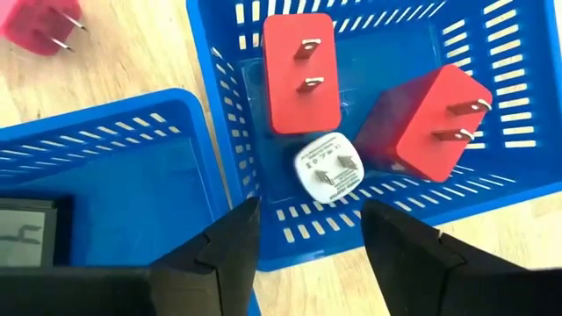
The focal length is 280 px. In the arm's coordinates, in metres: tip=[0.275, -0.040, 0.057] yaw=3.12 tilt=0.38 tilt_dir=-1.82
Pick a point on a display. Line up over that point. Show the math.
Display: pixel (21, 233)
Spot straight below the gripper: (291, 191)
Error right in the picture ~ -0.140 m
Error up in the picture ~ -0.019 m
Picture right, in the arm's axes = (cos(yaw), sin(yaw)) = (cos(3.12), sin(3.12)) = (-1.000, 0.022)
Picture up, in the arm's axes = (-sin(yaw), cos(yaw)) = (-0.022, -1.000)
Move = error right * picture right + error up * picture up = -0.140 * (-1.000, 0.022) + (-0.019) * (-0.022, -1.000) = (0.140, 0.016) m
Goal = tip + move = (0.275, -0.040) + (0.140, 0.016) = (0.415, -0.024) m
Length of the move = sqrt(0.140**2 + 0.016**2) = 0.141 m
Lined up before the move (within 0.02 m)? 0.141 >= 0.02, so no
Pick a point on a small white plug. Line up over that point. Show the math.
Small white plug: pixel (327, 167)
Spot straight below the gripper: (291, 191)
Error right in the picture ~ 0.012 m
Error up in the picture ~ 0.015 m
Picture right, in the arm's axes = (cos(yaw), sin(yaw)) = (cos(3.12), sin(3.12)) = (-1.000, 0.022)
Picture up, in the arm's axes = (-sin(yaw), cos(yaw)) = (-0.022, -1.000)
Move = error right * picture right + error up * picture up = 0.012 * (-1.000, 0.022) + 0.015 * (-0.022, -1.000) = (-0.012, -0.015) m
Goal = tip + move = (0.275, -0.040) + (-0.012, -0.015) = (0.263, -0.055) m
Length of the move = sqrt((-0.012)**2 + (-0.015)**2) = 0.019 m
Lined up before the move (within 0.02 m)? 0.019 < 0.02, so yes
